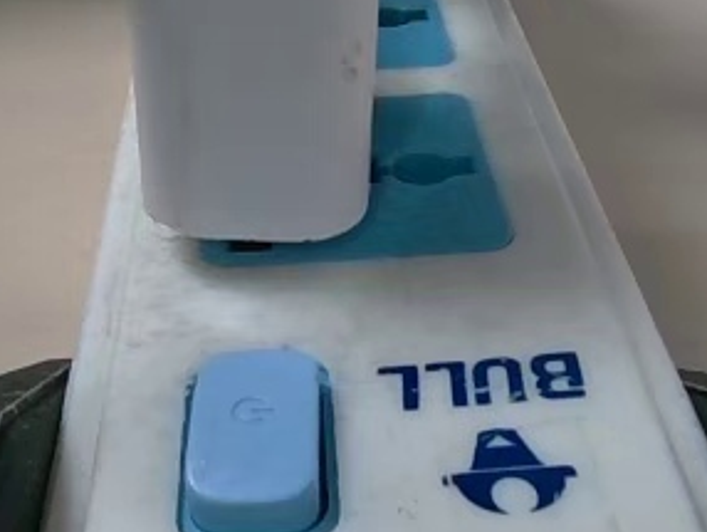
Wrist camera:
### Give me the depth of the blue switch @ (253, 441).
76 mm

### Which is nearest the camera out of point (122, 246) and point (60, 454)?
point (60, 454)

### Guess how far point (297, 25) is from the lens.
81 mm

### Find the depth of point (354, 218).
97 mm

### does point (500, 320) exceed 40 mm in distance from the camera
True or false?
true

